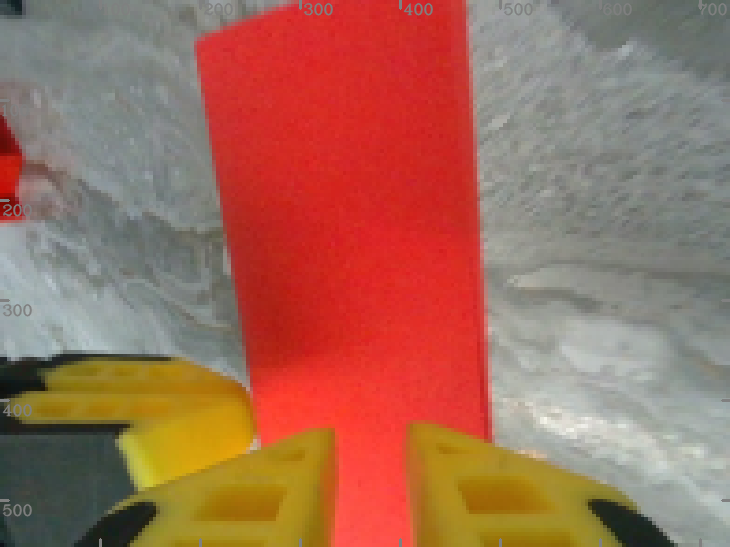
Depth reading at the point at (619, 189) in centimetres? 10.6 cm or so.
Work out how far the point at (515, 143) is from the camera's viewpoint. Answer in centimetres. 11.7 cm.
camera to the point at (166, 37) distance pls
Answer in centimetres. Its depth is about 18.9 cm.
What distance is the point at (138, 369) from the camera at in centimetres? Estimated at 16.5 cm.
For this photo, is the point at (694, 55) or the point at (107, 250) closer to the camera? Closer: the point at (694, 55)
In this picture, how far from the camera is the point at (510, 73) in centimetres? That's 11.4 cm.
